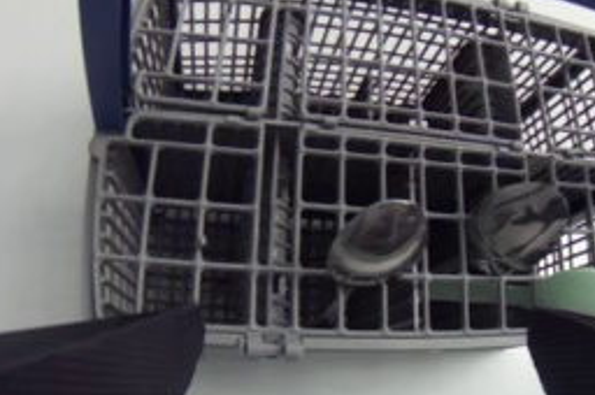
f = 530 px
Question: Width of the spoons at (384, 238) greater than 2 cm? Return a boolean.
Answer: true

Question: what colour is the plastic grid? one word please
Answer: grey

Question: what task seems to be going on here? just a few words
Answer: loading or unloading cutlery

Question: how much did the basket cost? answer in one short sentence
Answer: i can't tell its price from a photo.

